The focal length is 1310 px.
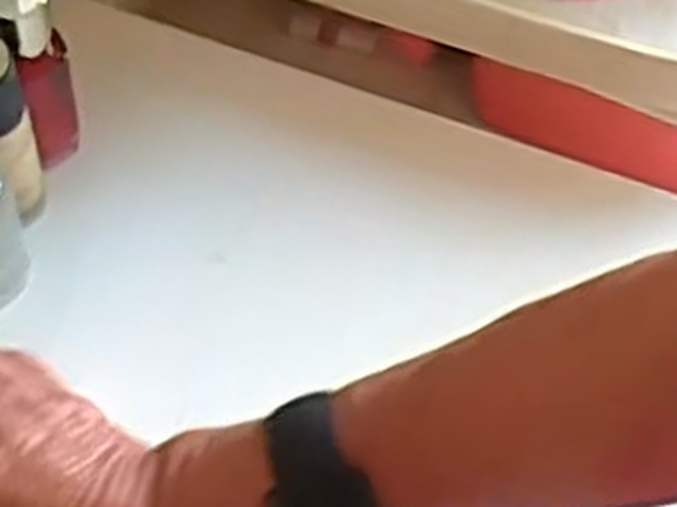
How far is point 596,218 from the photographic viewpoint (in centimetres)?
64.5

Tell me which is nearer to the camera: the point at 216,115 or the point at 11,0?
the point at 11,0

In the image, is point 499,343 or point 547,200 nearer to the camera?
point 499,343

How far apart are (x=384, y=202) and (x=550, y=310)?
22.7 centimetres

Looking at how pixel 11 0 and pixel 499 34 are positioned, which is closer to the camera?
pixel 11 0

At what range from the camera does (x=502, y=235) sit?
639mm

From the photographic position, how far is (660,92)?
667mm

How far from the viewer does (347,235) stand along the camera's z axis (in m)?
0.64

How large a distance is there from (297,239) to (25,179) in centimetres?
13.4

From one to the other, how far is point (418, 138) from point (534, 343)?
0.830ft

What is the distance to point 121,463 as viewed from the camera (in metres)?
0.47

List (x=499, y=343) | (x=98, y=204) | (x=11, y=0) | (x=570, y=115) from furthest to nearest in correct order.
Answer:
(x=570, y=115) > (x=98, y=204) > (x=11, y=0) > (x=499, y=343)

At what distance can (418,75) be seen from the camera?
84.2 centimetres

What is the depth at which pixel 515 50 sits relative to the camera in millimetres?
669

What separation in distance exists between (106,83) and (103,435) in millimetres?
229

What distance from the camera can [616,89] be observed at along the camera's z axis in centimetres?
67.8

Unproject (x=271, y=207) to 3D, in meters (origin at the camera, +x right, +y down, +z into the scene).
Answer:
(-0.033, -0.023, 0.642)

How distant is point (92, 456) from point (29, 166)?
0.581ft

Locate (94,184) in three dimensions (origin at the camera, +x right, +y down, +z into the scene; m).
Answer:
(-0.120, -0.034, 0.641)

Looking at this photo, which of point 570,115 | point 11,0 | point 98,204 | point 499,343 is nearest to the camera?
point 499,343

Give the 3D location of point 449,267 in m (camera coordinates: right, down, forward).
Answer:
(0.053, 0.007, 0.638)

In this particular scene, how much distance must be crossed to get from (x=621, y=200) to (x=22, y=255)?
11.53 inches

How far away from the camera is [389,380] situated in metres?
0.45
